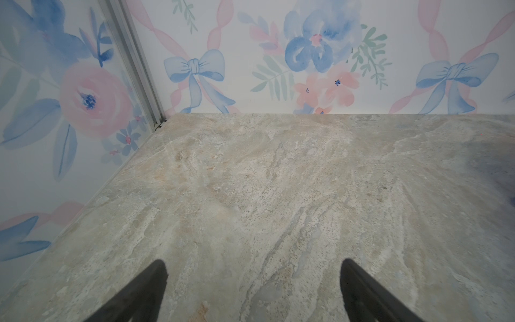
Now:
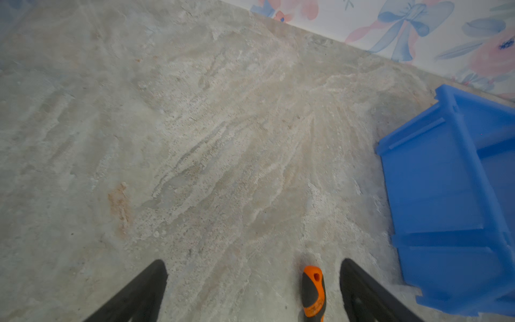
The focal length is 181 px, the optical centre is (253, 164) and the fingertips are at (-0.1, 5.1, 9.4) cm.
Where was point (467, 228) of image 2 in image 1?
out of view
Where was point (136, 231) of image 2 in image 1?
out of view
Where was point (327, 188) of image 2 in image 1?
[489, 279]
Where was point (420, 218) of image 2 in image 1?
out of view
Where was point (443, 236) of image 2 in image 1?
out of view
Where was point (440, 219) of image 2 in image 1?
out of view
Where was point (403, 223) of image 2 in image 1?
out of view
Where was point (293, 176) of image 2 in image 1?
[423, 265]
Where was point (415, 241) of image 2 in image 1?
out of view
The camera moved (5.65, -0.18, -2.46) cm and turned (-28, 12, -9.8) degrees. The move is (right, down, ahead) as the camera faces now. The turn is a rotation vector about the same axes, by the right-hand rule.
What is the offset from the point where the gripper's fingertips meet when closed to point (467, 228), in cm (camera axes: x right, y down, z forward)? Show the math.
Match in image 1: out of view, so can't triangulate
Depth ≈ 18.0 cm
Right of the camera ≈ 21.4 cm
Down from the camera ≈ 6.0 cm
Offset = (right, down, depth) - fingertips = (21.4, 6.0, 18.0) - (-0.1, 5.1, 9.4) = (21.5, 0.9, 8.6) cm
If I closed now, would that point be between the fingertips? no
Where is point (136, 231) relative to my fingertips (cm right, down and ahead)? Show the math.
Match in image 1: out of view, so can't triangulate
Depth ≈ 19.5 cm
Right of the camera ≈ -12.7 cm
Down from the camera ≈ 6.7 cm
Offset = (right, down, depth) - fingertips = (-12.7, 6.7, 19.5) - (-0.1, 5.1, 9.4) = (-12.6, 1.6, 10.1) cm
If I closed now, would that point be between the fingertips? no
